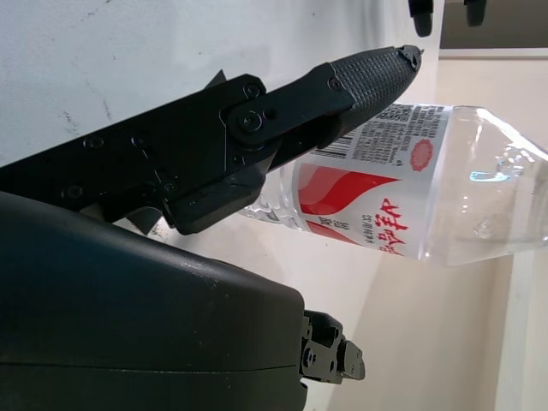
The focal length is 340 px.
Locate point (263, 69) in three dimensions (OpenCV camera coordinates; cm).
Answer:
(-1.1, -8.8, 21.6)

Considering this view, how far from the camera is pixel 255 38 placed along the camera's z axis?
20.2 centimetres

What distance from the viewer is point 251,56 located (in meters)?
0.203

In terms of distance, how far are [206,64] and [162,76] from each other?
0.030 meters

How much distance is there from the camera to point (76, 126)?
0.424 feet

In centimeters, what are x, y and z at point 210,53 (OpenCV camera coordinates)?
(-3.7, -8.0, 17.6)

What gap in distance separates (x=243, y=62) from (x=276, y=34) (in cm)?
3.8

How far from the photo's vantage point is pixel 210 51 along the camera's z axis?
176mm

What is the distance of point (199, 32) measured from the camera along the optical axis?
167mm

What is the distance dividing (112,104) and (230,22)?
8.4 centimetres

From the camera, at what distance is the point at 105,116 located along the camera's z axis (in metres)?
0.138

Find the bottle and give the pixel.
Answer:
[412, 206]

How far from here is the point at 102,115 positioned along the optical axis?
0.449 ft

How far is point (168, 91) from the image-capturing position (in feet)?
0.527
